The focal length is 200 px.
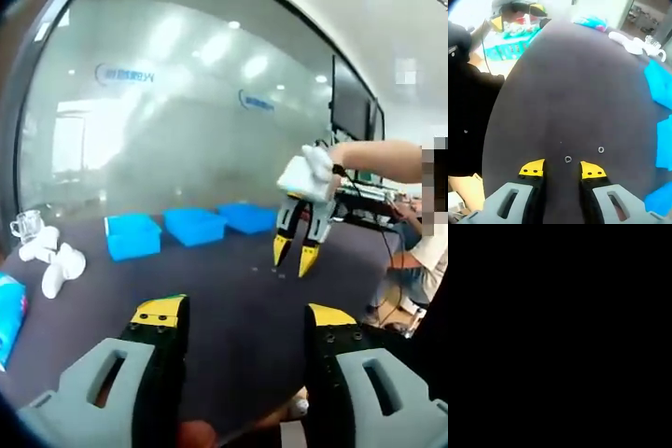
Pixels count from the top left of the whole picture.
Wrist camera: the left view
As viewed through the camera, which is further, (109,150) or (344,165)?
(109,150)

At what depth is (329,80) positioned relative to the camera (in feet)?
3.782

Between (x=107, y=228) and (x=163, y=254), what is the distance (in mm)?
141

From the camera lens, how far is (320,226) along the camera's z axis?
283mm

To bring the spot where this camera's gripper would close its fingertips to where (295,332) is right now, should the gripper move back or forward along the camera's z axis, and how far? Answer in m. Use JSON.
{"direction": "forward", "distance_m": 0.078}

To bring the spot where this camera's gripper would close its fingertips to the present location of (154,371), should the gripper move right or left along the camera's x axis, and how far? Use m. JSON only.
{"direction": "left", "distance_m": 0.040}

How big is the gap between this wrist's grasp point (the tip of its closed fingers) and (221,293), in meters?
0.170

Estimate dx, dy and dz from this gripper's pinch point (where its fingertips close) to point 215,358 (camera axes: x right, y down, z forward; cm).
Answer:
(-2.6, 9.2, 4.4)

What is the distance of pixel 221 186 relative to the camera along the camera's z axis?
882 mm

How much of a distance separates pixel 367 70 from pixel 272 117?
2.023m

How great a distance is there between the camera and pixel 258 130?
0.906 m

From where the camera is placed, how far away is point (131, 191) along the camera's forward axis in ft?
2.163

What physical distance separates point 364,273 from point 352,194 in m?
0.544

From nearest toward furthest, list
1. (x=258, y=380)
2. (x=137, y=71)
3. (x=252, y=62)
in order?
(x=258, y=380) → (x=137, y=71) → (x=252, y=62)

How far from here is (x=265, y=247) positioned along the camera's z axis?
18.08 inches

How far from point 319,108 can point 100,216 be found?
4.936ft

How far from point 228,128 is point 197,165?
225 millimetres

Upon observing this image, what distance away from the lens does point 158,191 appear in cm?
72.1

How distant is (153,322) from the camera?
84 millimetres

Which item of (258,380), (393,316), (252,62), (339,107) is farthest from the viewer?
(393,316)

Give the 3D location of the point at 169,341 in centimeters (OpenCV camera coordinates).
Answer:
(-2.5, 5.0, 7.1)

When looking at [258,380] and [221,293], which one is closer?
[258,380]

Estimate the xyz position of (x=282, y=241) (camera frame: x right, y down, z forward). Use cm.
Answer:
(10.0, 3.2, 32.9)

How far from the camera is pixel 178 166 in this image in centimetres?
74.0

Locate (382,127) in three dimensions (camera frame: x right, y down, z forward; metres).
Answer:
(2.806, -1.757, 2.405)

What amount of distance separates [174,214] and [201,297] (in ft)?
1.121
